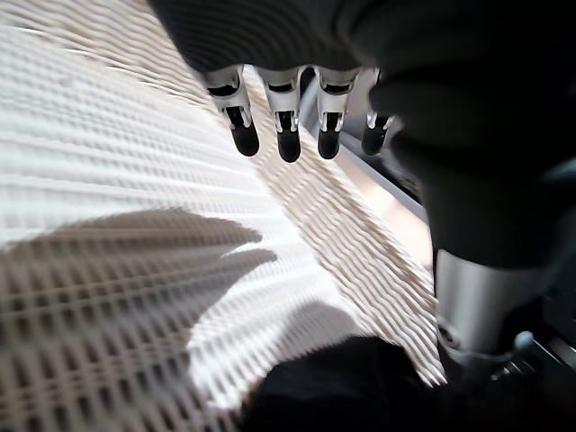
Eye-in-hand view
The spot at pixel (334, 41) appears at a camera distance of 6.3 centimetres.
The distance from the camera to the spot at pixel (249, 369) minus the distance to the spot at pixel (21, 258) comes out to 3.5 centimetres.
From where the picture was taken, the spot at pixel (254, 169) is about 27.1 centimetres away.
Weighing the spot at pixel (36, 370) against the spot at pixel (238, 325) for camera distance, the nearer is the spot at pixel (36, 370).
From where the picture was taken, the spot at pixel (278, 329) is about 15.2 centimetres away.
The real-world distance between the spot at pixel (238, 325) and the spot at pixel (334, 41) is approximately 11.6 centimetres.
